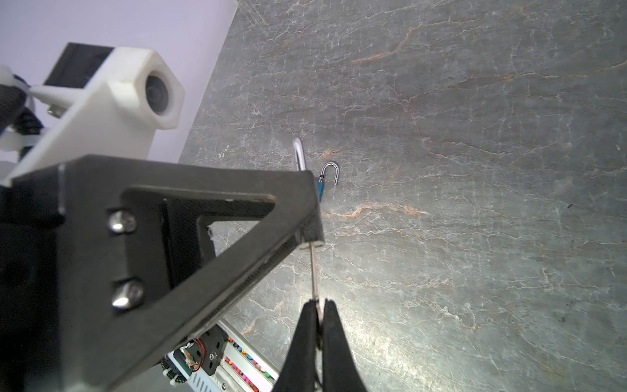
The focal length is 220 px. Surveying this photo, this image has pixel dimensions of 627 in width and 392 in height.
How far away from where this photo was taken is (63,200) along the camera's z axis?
6.5 centimetres

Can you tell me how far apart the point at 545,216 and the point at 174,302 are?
1.178ft

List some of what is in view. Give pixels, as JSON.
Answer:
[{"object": "thin key", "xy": [313, 271]}, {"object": "small blue padlock", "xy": [320, 189]}]

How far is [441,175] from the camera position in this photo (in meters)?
0.308

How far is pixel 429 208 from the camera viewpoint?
30.6cm

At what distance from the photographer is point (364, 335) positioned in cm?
30.9

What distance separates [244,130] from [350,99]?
249 millimetres

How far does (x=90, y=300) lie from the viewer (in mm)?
59

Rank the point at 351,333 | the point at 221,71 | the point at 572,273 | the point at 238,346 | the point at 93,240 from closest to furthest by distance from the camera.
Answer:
the point at 93,240
the point at 572,273
the point at 351,333
the point at 238,346
the point at 221,71

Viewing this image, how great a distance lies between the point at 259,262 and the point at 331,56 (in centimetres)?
44.9

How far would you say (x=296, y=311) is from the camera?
0.359 meters

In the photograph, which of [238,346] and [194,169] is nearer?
[194,169]

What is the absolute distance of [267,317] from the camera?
0.381 metres

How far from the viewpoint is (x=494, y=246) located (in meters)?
0.268

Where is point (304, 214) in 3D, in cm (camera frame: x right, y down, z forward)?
(-0.5, 0.9, 8.1)

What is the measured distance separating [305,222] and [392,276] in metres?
0.272

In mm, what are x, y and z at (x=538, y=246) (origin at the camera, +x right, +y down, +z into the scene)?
(253, 62, 251)

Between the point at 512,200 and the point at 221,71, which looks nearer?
the point at 512,200
